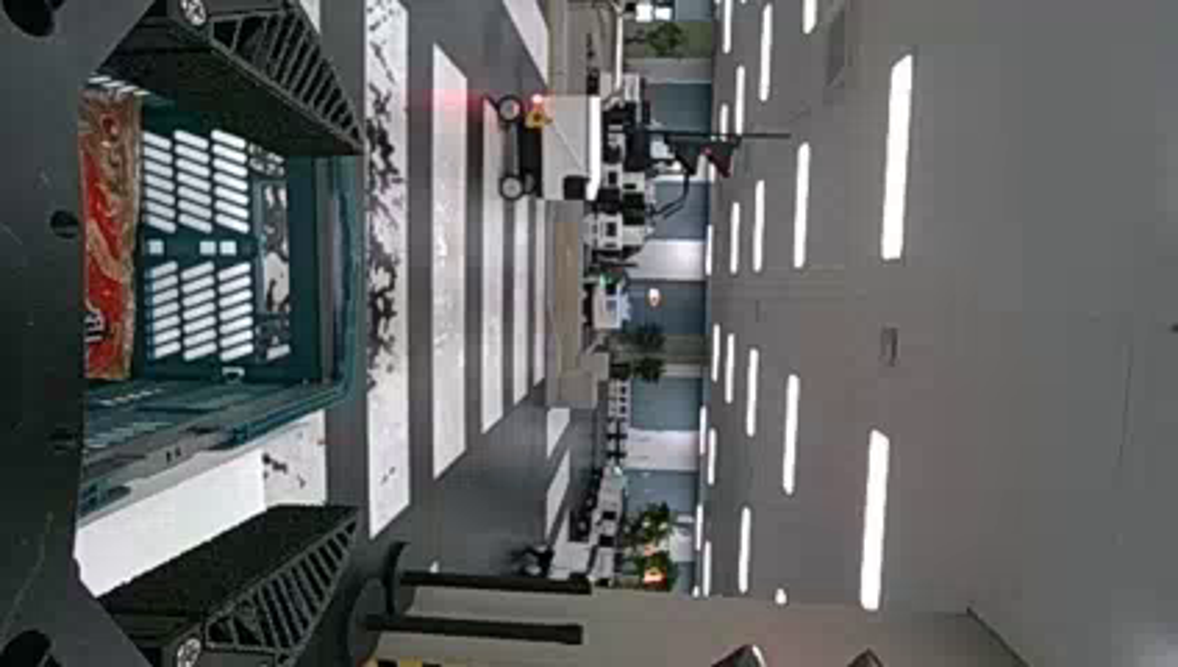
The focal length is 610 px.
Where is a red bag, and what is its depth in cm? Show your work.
Pixel: (112, 237)
Endpoints: (109, 90), (109, 379)
Size in pixels = 379 - 90 = 289 px
Actual size ≈ 16.9 cm
Distance from the camera = focal length * actual size / size in pixels = 610 * 16.9 / 289 = 35.7 cm
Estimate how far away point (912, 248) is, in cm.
365.1
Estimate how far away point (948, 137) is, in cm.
324.5
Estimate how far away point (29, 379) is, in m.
0.113
